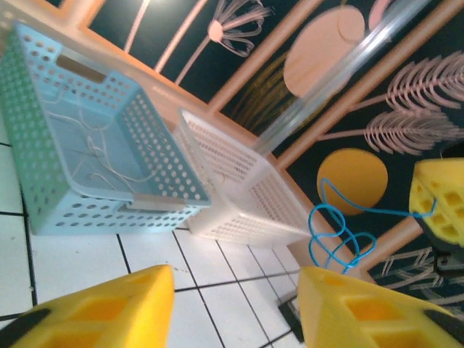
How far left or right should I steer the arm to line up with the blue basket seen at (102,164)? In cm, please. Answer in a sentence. To line the gripper up with the blue basket seen at (102,164), it needs to move 19.1 centimetres to the left.
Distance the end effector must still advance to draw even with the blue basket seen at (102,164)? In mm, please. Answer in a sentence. Moving straight along its axis, the tool tip reaches the level of the blue basket seen at (102,164) after 312 millimetres.
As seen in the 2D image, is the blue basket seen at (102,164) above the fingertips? Yes.
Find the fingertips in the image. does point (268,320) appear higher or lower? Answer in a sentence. In the image, point (268,320) appears lower than the fingertips.
